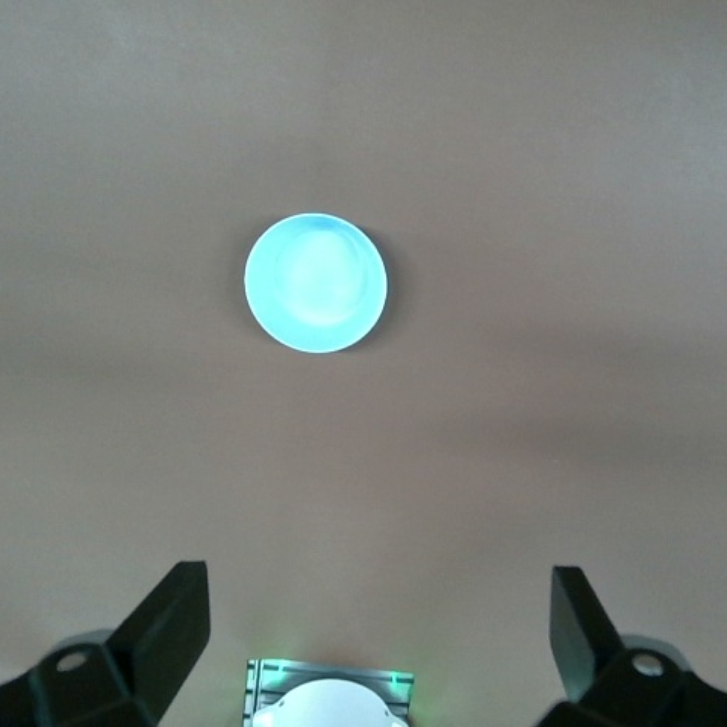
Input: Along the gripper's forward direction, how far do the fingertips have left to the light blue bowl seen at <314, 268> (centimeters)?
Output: Roughly 38.6 centimeters.
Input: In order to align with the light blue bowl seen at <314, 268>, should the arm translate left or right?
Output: Left, no doubt.
